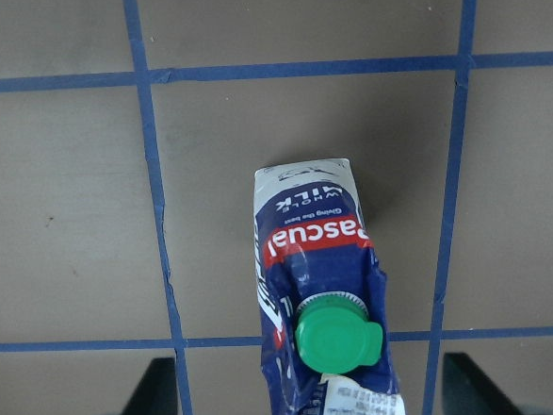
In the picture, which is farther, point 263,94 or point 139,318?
point 139,318

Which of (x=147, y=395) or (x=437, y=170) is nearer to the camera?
(x=147, y=395)

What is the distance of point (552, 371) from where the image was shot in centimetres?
41.0

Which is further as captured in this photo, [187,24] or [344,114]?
[344,114]

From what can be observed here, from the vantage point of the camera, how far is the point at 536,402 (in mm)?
424

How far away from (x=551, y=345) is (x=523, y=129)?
208mm

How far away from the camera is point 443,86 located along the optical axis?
0.320 meters

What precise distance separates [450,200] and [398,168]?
0.051 m

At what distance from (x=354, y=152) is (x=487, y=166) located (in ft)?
0.342

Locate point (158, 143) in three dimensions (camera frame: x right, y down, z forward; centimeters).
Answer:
(-9.1, -4.9, 33.8)

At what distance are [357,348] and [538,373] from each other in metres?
0.334

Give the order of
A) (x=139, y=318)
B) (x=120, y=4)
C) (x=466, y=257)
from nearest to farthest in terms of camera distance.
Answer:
(x=120, y=4) → (x=466, y=257) → (x=139, y=318)

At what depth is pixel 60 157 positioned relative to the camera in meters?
0.343

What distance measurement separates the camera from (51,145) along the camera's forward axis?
34.0cm

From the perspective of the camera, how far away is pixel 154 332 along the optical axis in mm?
400

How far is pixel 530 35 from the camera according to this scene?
30.7 centimetres

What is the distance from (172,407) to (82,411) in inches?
14.32

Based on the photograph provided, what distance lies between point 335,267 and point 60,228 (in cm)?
27.4

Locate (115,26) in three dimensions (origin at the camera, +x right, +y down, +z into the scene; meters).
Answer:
(-0.114, -0.128, 0.309)

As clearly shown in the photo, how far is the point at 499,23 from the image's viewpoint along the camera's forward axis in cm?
30.5

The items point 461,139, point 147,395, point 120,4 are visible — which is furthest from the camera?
point 461,139

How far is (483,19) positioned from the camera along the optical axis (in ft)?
0.998

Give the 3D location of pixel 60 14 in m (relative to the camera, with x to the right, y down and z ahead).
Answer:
(-0.152, -0.136, 0.306)
